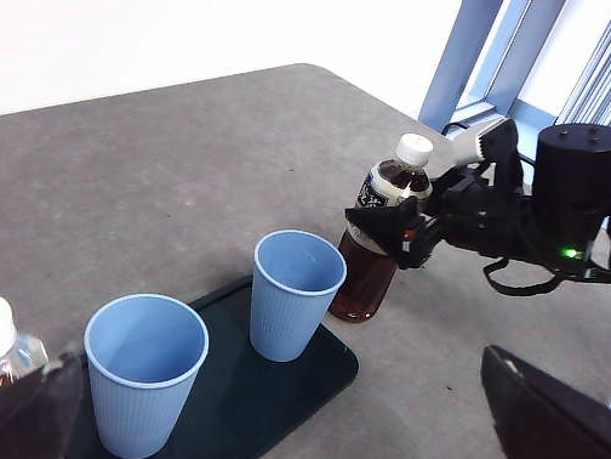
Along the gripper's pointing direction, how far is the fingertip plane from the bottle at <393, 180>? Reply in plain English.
The forward distance from the fingertips along the gripper's pointing direction to the bottle at <393, 180> is 380mm.
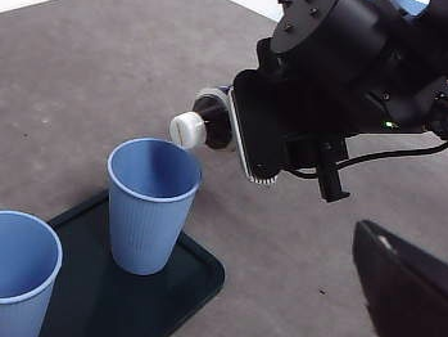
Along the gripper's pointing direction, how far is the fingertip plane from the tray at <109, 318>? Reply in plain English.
The forward distance from the fingertips along the gripper's pointing direction to the tray at <109, 318> is 304mm.
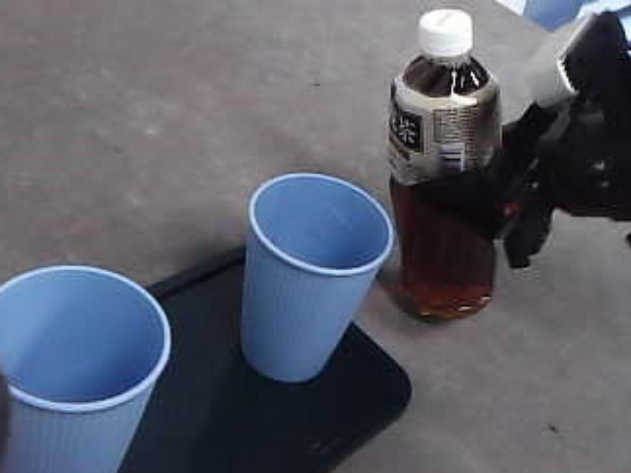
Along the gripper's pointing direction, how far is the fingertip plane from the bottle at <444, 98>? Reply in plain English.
The forward distance from the fingertips along the gripper's pointing direction to the bottle at <444, 98> is 388mm.
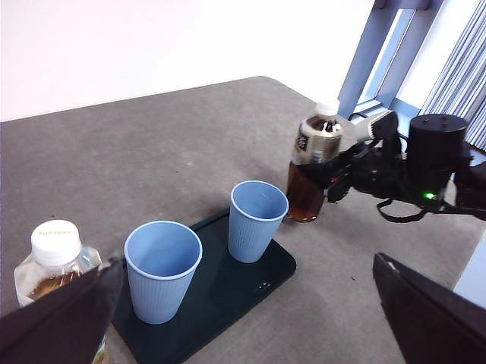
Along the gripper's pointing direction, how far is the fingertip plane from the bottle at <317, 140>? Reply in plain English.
The forward distance from the fingertips along the gripper's pointing direction to the bottle at <317, 140> is 387mm.
